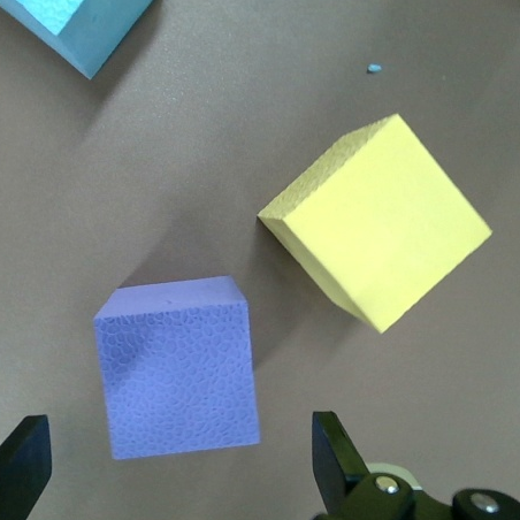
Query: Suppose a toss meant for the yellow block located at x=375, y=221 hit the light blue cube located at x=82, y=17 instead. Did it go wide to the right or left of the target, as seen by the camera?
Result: Left.
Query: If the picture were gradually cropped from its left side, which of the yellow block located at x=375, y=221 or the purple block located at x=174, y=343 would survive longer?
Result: The yellow block.
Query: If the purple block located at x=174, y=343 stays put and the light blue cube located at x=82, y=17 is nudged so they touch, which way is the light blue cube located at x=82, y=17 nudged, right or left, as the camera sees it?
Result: Right.
